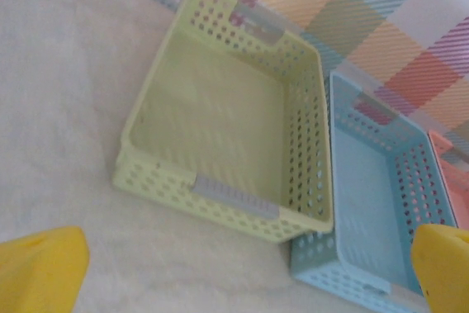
claw tip to the grey strip at pixel [206, 187] distance - 16.6cm
